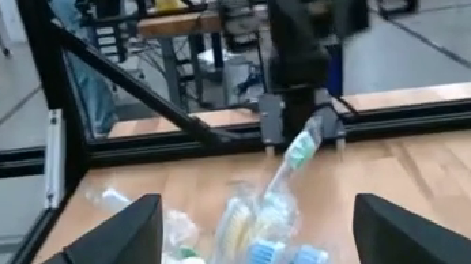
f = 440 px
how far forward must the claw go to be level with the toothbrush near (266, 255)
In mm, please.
I'd say 92 mm.
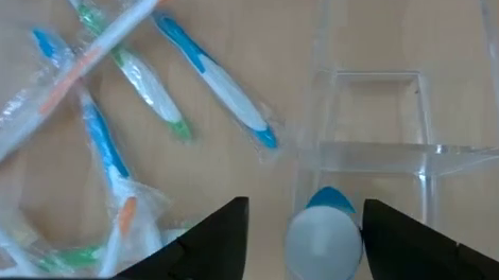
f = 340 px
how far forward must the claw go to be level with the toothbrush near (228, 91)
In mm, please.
I'd say 107 mm.
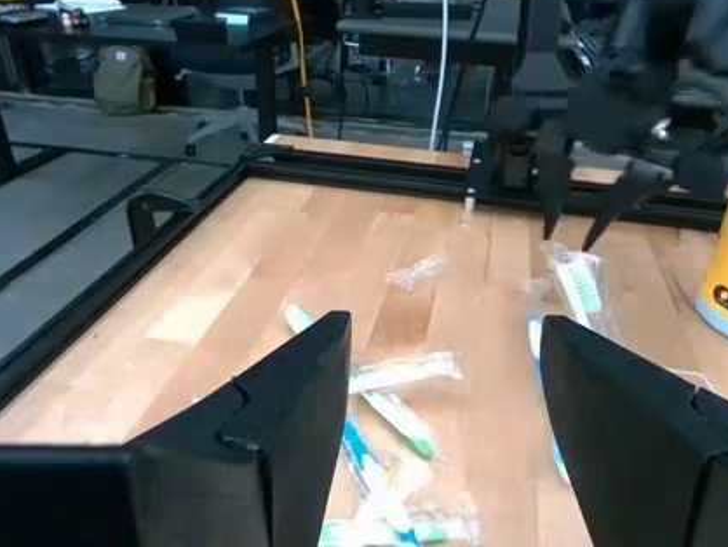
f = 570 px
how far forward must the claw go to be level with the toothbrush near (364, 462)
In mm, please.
I'd say 209 mm.
